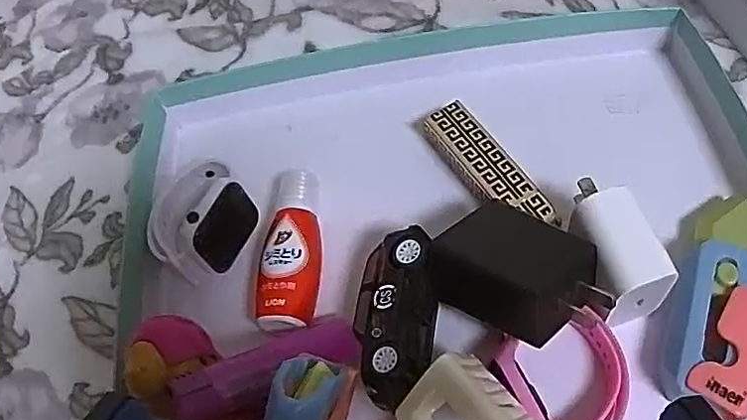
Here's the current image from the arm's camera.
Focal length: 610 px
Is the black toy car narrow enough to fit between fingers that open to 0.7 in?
no

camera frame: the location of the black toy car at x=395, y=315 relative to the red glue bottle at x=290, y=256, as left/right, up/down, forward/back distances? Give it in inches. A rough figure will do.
2 in to the right; 1 in down; 1 in back

